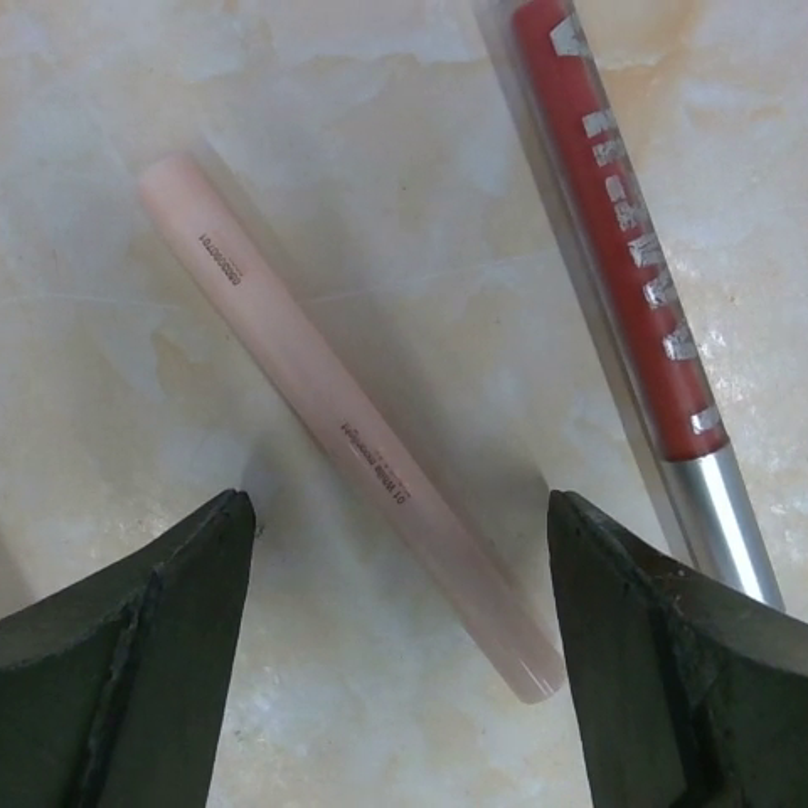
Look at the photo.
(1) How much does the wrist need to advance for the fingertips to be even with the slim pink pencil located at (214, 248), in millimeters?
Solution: 35 mm
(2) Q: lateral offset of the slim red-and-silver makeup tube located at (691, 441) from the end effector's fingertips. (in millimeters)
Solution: Right by 57 mm
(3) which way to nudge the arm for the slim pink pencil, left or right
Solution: Left
